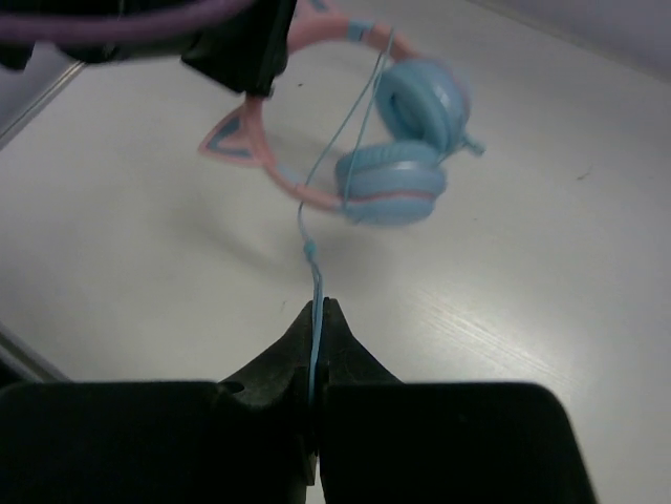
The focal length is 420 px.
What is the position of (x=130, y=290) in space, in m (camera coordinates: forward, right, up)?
(0.458, -0.230, -0.039)

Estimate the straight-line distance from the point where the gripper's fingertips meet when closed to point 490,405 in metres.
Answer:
0.119

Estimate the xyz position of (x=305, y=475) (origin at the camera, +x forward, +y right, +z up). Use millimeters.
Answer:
(67, -5, -36)

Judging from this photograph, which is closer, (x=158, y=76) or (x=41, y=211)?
(x=41, y=211)

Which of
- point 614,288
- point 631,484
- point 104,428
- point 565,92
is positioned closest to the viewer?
point 104,428

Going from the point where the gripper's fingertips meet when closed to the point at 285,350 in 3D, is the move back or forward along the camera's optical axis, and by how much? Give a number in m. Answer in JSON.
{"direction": "back", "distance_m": 0.052}

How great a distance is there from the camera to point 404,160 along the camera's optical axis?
0.307m

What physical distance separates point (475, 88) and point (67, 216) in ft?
1.748

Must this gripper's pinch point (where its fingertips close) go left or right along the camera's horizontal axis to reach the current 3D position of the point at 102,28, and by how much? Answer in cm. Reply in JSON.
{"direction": "left", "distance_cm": 8.7}

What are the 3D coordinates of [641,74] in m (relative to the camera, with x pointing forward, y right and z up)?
(0.540, 0.400, 0.238)

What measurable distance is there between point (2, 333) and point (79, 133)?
25.7 centimetres

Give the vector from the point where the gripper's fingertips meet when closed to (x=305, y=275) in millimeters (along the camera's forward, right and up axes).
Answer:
(309, -30, -4)

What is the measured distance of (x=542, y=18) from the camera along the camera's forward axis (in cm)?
57.4

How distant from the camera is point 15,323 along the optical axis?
448 mm

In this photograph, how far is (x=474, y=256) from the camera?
0.460m

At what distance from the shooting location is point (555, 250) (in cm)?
45.9

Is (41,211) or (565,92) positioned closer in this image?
(41,211)

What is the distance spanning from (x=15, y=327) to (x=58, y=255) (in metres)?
0.087

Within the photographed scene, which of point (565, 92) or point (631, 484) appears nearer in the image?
point (631, 484)

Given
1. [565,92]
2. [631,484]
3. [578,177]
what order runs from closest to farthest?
[631,484] < [578,177] < [565,92]

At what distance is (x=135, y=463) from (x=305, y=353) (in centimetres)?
6.5

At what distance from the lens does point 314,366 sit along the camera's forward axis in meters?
0.086

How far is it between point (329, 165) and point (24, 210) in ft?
1.221

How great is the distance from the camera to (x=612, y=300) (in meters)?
0.439

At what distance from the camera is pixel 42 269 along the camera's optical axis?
1.538 ft

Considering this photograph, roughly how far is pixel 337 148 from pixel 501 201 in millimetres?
206

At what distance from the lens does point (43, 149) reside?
0.522m
